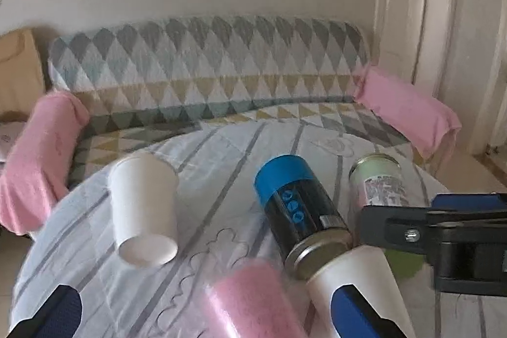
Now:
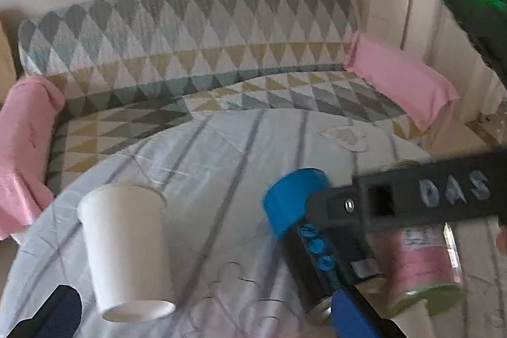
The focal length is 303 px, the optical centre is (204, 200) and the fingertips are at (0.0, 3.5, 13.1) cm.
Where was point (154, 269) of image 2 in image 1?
[165, 220]
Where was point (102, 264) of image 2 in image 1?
[125, 211]
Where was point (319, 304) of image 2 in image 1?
[292, 251]
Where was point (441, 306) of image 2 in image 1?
[408, 269]
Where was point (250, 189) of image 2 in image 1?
[247, 178]
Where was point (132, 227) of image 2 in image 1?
[150, 186]
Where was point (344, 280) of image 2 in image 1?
[312, 227]
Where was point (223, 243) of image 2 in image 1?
[221, 215]
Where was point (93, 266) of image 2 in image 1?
[117, 214]
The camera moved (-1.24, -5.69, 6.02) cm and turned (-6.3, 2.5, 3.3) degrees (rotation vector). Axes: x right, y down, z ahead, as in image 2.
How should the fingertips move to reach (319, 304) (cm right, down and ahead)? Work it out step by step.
Same point in image 1: (292, 251)
Lens distortion: too large to triangulate
Estimated depth ≈ 17.5 cm
Right of the camera ≈ 7.4 cm
Down from the camera ≈ 6.7 cm
From the fingertips = (right, down, depth) - fingertips = (7.4, 6.7, 17.5) - (0.0, 3.5, 13.1) = (7.4, 3.2, 4.4) cm
Is that point where the fingertips would close? no
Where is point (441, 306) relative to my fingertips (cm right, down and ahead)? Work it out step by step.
Same point in image 1: (408, 269)
Lens distortion: too large to triangulate
Estimated depth ≈ 16.2 cm
Right of the camera ≈ 17.6 cm
Down from the camera ≈ 7.8 cm
From the fingertips = (right, down, depth) - fingertips = (17.6, 7.8, 16.2) - (0.0, 3.5, 13.1) = (17.6, 4.3, 3.1) cm
Is that point where the fingertips would close? no
